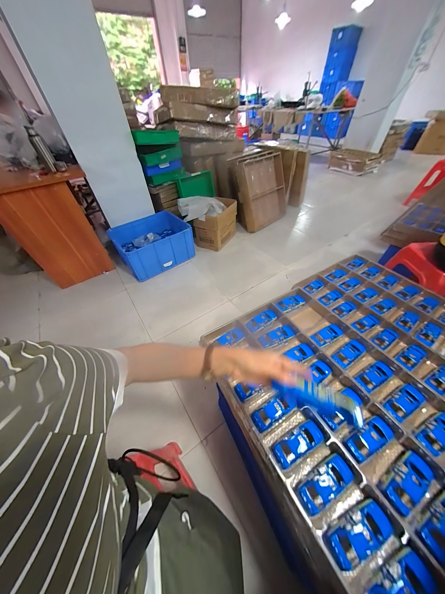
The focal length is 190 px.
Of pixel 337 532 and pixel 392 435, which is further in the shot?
pixel 392 435

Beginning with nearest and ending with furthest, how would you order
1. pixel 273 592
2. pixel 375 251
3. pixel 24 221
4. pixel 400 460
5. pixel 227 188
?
pixel 400 460 < pixel 273 592 < pixel 24 221 < pixel 375 251 < pixel 227 188

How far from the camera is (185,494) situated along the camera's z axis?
0.429m

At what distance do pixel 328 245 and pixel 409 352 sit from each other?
1434mm

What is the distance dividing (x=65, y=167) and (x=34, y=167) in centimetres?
30.4

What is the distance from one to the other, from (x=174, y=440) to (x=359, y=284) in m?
1.095

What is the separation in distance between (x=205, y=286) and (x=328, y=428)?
1201mm

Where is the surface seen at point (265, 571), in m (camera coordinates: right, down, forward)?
(0.131, 0.840, 0.573)

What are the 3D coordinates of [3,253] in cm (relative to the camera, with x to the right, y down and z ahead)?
(-198.6, -39.7, 170.3)

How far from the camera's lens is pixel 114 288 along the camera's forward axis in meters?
1.578

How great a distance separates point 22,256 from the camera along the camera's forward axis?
1720mm

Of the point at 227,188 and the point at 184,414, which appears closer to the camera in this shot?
the point at 184,414

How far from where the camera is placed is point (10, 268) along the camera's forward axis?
1757 millimetres

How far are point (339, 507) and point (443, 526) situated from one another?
0.184 m

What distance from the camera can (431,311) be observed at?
2.533ft

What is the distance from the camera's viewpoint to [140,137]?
1445mm

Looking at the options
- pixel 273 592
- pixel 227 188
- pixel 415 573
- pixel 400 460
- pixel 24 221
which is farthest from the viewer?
pixel 227 188

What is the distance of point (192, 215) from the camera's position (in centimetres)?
155.2

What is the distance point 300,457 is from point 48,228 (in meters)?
1.902

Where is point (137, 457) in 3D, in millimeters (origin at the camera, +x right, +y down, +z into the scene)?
(-230, 434, 508)

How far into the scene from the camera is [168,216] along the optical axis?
177.7 centimetres

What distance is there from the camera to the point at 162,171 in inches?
67.17

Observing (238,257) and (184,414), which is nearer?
(184,414)
